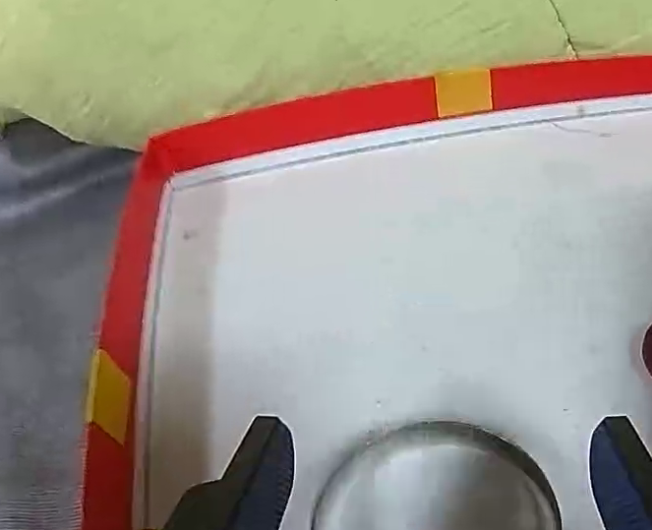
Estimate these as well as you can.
[INFO] viewer distance to the red-rimmed white tray near (466, 89): 254 millimeters
[INFO] distance camera to the point at (253, 90): 254 millimeters
[INFO] depth of the point at (123, 486): 162 millimeters
[INFO] measured distance the point at (369, 461) to the red-rimmed white tray near (466, 89): 169 millimeters
